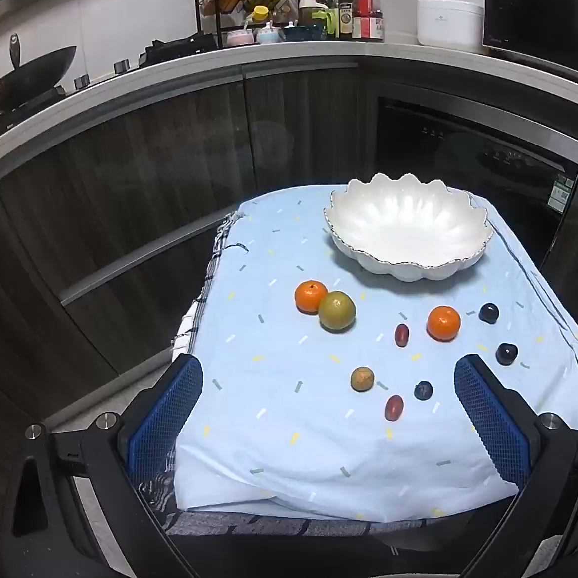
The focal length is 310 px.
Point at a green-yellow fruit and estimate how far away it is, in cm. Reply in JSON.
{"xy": [336, 311], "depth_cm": 37.3}
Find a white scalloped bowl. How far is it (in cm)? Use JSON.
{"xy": [410, 230], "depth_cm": 55.2}
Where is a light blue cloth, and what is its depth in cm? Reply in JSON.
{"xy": [277, 435], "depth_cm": 28.8}
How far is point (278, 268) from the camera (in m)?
0.487
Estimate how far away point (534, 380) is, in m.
0.301
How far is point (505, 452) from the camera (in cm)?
6.4
